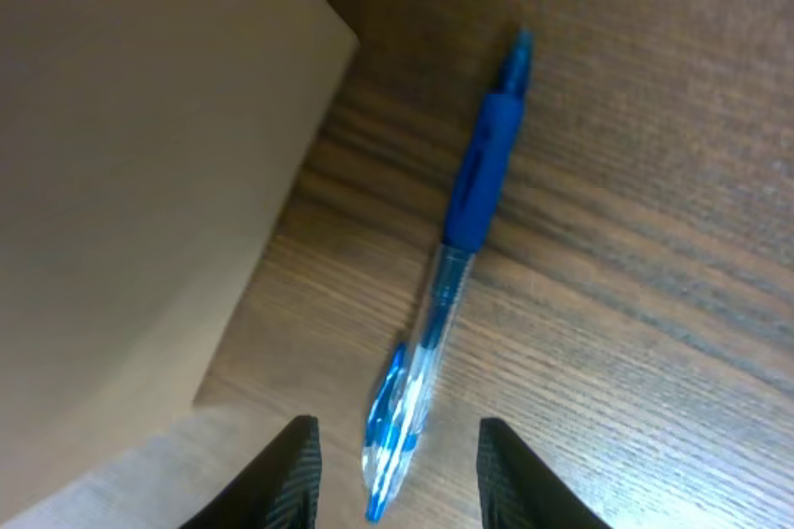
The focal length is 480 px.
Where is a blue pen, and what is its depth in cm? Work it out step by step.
Position in the image: (406, 390)
Endpoints: (369, 496), (531, 40)
Size in pixels = sqrt((531 - 369)^2 + (496 - 40)^2) = 484 px
Actual size ≈ 13.7 cm
Depth = focal length * actual size / size in pixels = 480 * 13.7 / 484 = 13.6 cm
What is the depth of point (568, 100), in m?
0.126
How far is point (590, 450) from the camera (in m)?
0.134
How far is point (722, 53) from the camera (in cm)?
11.7
